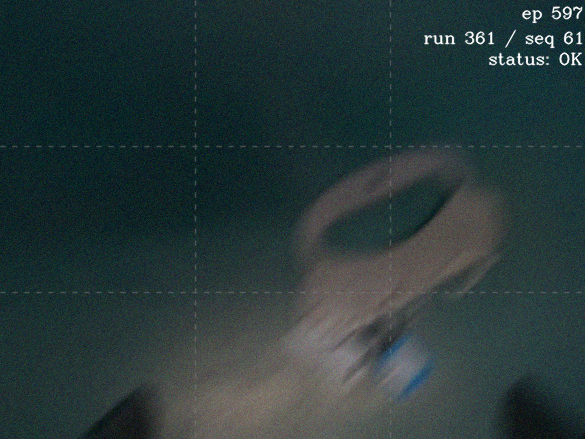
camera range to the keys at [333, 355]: 222 millimeters
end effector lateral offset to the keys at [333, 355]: Right 9 millimeters
